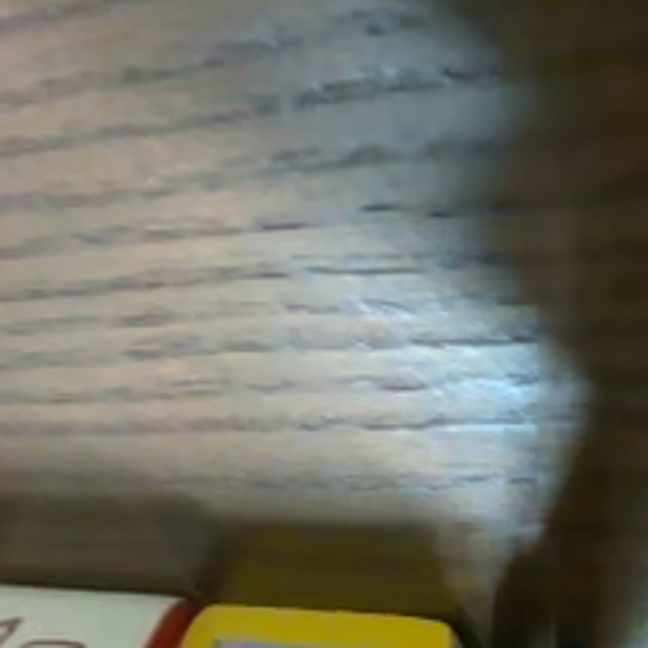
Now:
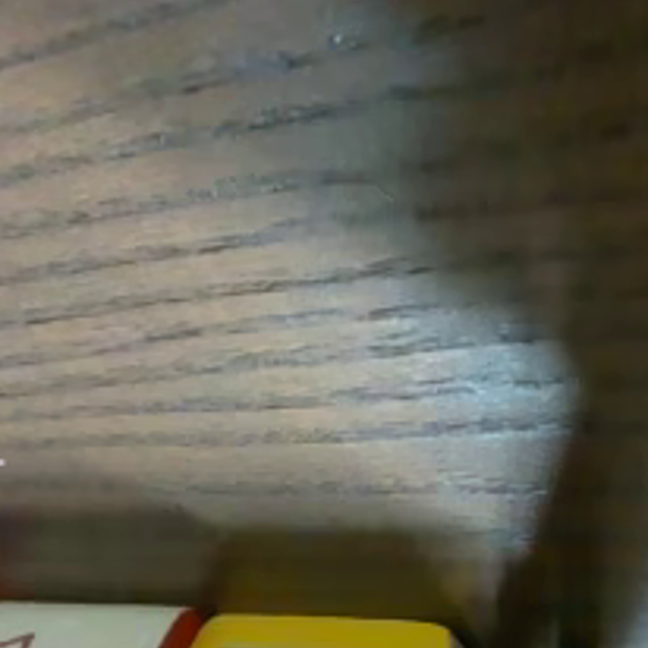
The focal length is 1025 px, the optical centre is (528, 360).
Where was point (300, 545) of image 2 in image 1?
on the gripper
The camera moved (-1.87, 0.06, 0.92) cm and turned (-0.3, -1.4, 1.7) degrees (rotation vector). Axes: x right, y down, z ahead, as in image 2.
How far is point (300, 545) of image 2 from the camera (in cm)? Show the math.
Match in image 1: it moves with the camera, so can't triangulate
Estimated depth: about 9.2 cm
